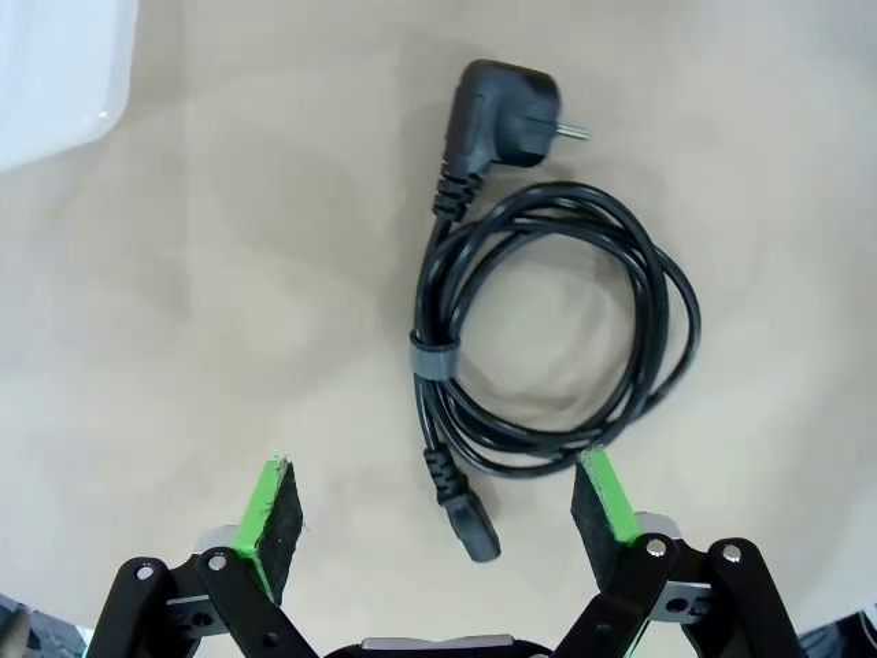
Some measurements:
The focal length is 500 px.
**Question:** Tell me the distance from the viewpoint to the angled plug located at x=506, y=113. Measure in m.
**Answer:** 0.153 metres

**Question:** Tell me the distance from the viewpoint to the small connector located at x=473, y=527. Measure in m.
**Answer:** 0.225 metres

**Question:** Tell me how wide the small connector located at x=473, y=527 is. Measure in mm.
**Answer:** 18 millimetres

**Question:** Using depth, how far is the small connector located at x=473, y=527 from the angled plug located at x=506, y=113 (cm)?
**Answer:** 18.0 centimetres

